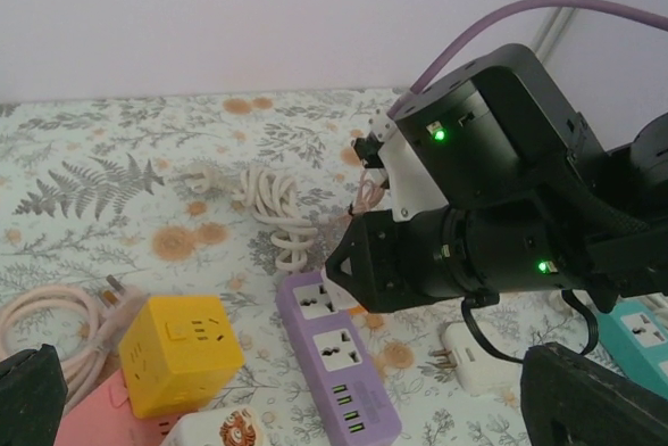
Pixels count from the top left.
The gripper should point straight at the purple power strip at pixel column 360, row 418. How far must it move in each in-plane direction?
0.057 meters to the right, 0.240 meters down

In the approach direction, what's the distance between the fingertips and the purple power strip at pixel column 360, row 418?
0.196 meters

